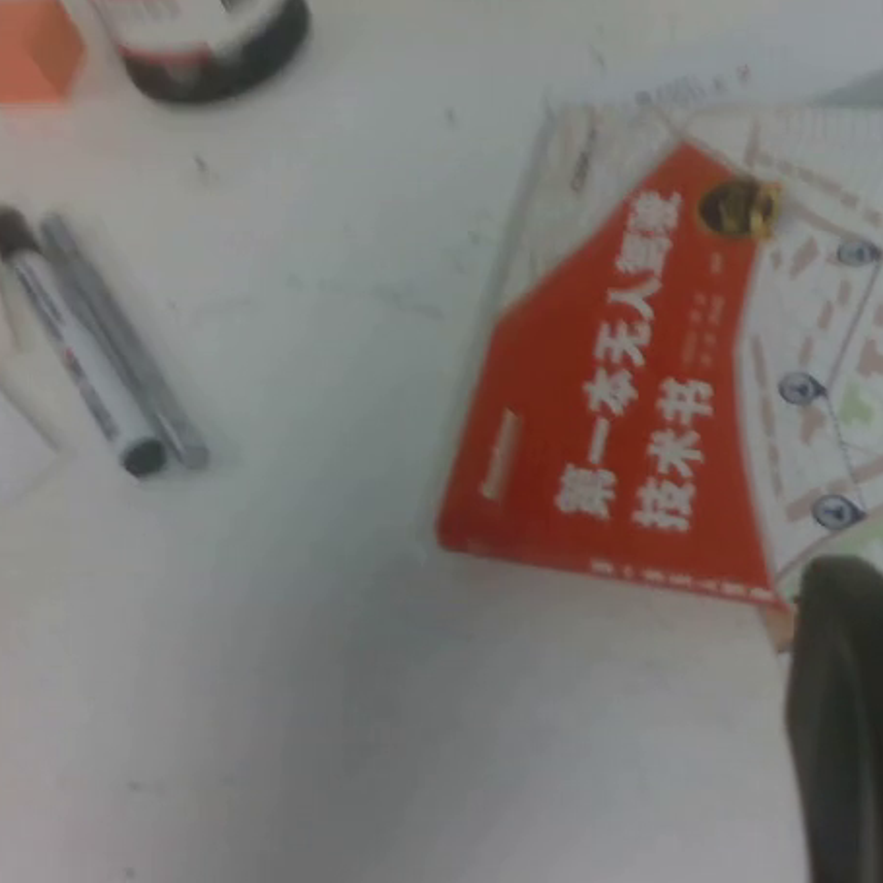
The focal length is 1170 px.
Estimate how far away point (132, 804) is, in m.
0.353
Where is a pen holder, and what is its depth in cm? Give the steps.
Location: (195, 18)
Edges: (105, 28), (307, 28)
Apparent size = 307 - 105 = 202 px
Physical size ≈ 8.5 cm
Distance = focal length × physical size / apparent size = 1170 × 8.5 / 202 = 49.2 cm
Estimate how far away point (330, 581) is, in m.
0.377
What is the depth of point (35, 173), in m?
0.506
